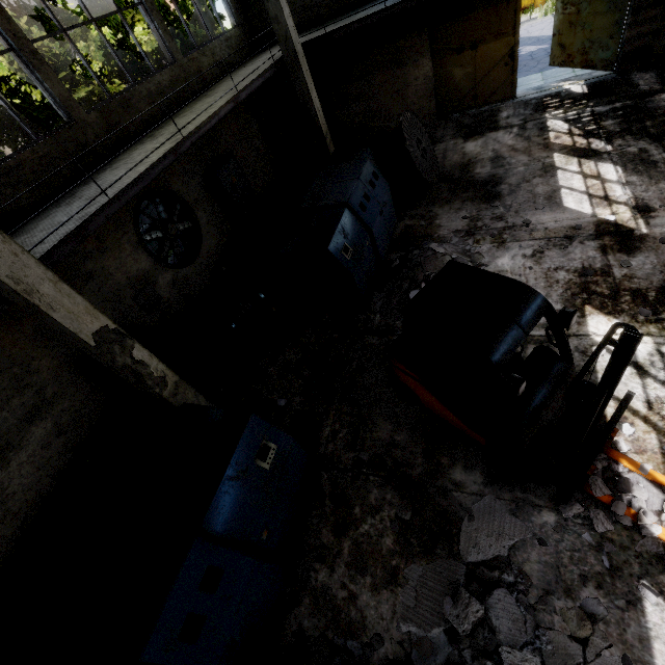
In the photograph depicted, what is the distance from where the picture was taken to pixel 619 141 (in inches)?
335

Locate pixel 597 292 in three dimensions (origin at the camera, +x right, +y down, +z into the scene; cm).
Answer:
(478, -72, 598)

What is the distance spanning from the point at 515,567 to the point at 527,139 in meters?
11.2

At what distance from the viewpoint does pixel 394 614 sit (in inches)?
161

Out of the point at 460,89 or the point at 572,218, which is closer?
the point at 572,218

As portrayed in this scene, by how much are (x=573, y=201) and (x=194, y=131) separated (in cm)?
861

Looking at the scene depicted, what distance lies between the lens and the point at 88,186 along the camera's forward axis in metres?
6.85

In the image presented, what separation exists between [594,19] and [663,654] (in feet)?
52.6

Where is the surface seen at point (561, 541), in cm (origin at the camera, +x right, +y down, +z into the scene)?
(276, 253, 401)

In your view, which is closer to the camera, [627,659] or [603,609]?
[627,659]

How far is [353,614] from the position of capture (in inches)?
166

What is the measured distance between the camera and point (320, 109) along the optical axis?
11.1m

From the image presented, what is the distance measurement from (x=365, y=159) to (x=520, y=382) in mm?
7271

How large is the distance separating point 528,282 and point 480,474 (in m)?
4.00

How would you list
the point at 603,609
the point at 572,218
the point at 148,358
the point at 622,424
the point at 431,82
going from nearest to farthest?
1. the point at 603,609
2. the point at 622,424
3. the point at 148,358
4. the point at 572,218
5. the point at 431,82

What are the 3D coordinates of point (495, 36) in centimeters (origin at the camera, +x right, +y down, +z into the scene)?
(539, -979, 1102)

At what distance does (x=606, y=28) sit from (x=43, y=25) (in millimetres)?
19007

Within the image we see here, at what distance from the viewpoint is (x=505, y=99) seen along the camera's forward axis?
12219mm

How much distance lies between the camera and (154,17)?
8.92 metres

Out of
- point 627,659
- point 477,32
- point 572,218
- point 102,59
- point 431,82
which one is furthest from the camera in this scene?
point 102,59

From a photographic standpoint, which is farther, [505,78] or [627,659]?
[505,78]

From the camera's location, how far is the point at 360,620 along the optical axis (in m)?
4.17

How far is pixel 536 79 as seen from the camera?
13484mm
